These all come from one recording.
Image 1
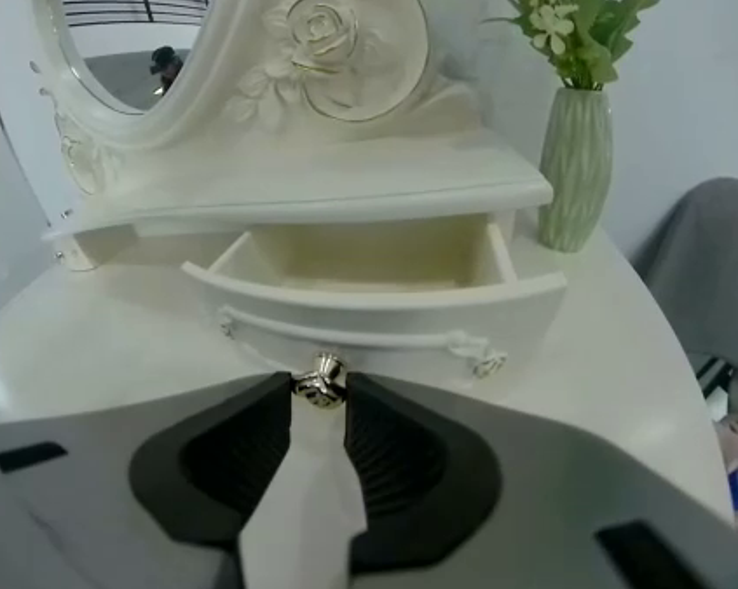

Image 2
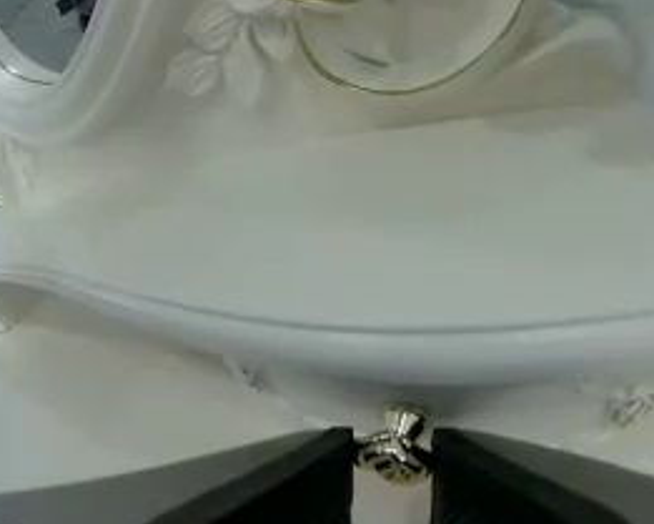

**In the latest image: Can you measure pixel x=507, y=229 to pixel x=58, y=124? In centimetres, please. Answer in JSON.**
{"value_cm": 34.4}

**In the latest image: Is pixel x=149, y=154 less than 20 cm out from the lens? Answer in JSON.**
{"value": false}

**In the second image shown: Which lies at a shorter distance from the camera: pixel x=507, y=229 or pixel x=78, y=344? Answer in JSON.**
{"value": "pixel x=507, y=229"}

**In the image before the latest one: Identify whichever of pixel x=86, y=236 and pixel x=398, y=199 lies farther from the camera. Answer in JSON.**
{"value": "pixel x=86, y=236"}

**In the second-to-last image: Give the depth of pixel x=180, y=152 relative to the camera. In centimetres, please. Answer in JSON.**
{"value_cm": 24.3}

